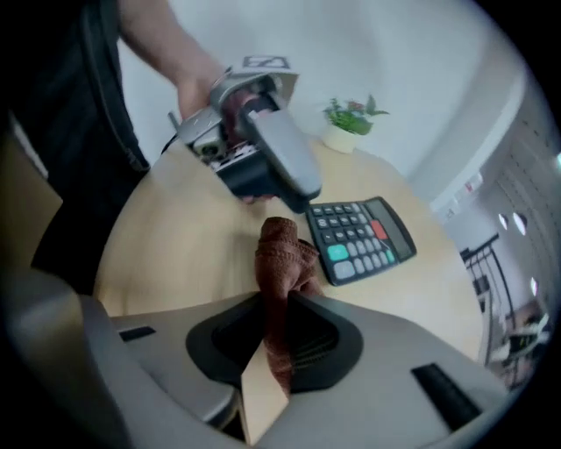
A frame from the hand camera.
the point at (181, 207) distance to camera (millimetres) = 150
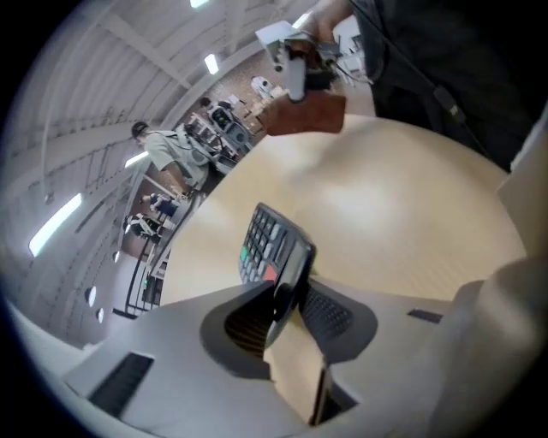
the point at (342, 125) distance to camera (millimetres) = 198
